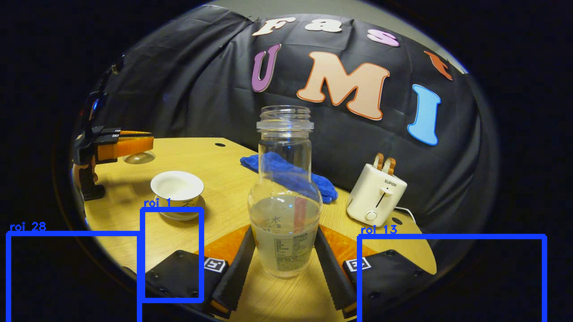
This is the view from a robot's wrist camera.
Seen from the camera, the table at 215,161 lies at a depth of 48 centimetres.
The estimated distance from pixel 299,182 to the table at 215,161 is 48 centimetres.
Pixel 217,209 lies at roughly 25 centimetres from the camera.
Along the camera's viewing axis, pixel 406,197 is 43 centimetres out.
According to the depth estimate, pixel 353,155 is 53 centimetres from the camera.
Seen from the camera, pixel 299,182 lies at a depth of 9 centimetres.
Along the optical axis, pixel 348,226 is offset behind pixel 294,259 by 20 centimetres.
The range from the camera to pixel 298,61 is 53 centimetres.
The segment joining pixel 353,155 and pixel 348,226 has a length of 33 centimetres.
